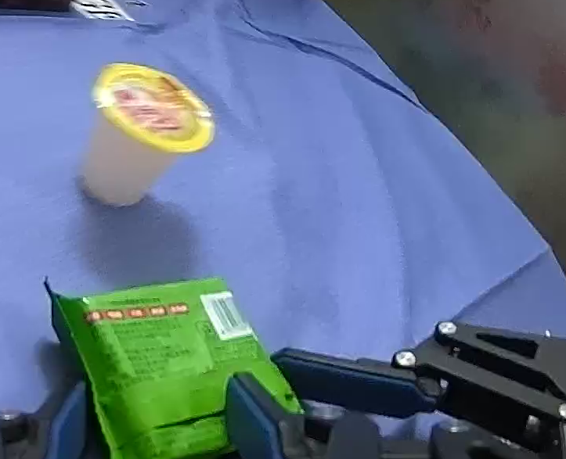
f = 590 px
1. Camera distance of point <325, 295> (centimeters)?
25.3 cm
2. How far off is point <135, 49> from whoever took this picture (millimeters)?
324 mm
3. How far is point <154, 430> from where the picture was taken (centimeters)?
13.6 cm
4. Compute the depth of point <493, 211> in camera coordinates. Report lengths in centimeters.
44.5 cm
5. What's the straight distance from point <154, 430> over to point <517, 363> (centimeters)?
13.6 cm
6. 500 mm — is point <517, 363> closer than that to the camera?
yes
